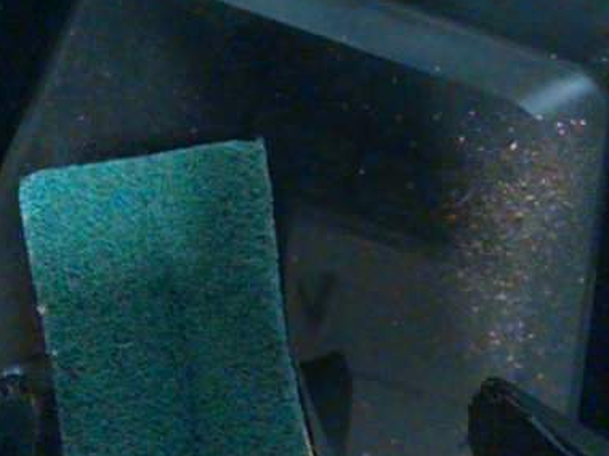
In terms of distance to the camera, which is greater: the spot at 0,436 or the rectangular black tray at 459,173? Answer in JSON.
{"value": "rectangular black tray at 459,173"}
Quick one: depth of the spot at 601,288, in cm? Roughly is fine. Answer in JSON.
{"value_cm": 16}
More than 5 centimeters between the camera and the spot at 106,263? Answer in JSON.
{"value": true}
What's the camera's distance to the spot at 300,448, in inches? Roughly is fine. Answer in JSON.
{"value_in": 5}
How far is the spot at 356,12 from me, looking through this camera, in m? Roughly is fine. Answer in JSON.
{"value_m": 0.16}
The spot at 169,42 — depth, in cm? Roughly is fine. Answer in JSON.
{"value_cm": 15}
